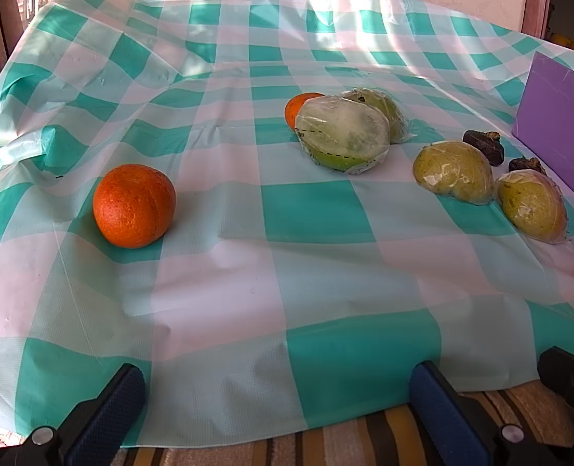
How far into the scene is the point at (x=231, y=195), counting from the camera? Roughly is fine. -> 7 inches
Please tell me whether the point at (x=254, y=95) or the point at (x=56, y=207) is farther from the camera. -> The point at (x=254, y=95)
distance from camera to the point at (x=213, y=256)? Roughly is fine. -> 6 inches
does the camera sit more than 30 inches from the point at (x=432, y=115)
True or false? -> False
